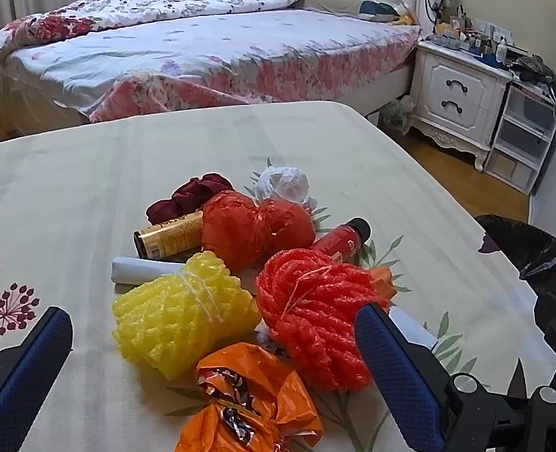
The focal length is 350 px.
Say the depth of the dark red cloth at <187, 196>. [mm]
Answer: ~248 mm.
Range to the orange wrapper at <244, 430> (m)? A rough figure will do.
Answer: ~0.12 m.
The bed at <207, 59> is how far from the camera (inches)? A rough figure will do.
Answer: ~27 in.
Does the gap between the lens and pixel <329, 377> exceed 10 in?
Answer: No.
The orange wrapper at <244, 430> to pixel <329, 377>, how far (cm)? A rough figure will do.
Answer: ~4 cm.
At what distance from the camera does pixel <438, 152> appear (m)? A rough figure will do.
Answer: ~1.77 m.
